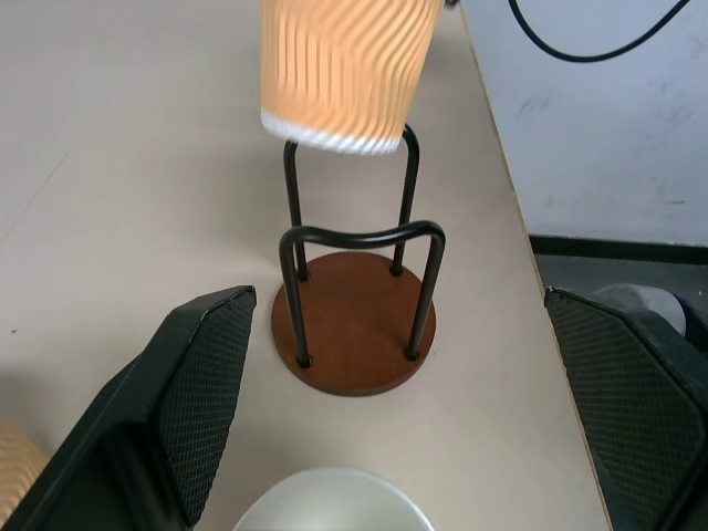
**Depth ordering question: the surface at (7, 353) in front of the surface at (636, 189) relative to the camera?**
yes

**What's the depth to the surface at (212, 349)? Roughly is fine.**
8 centimeters

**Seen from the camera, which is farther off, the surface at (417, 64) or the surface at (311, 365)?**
the surface at (311, 365)

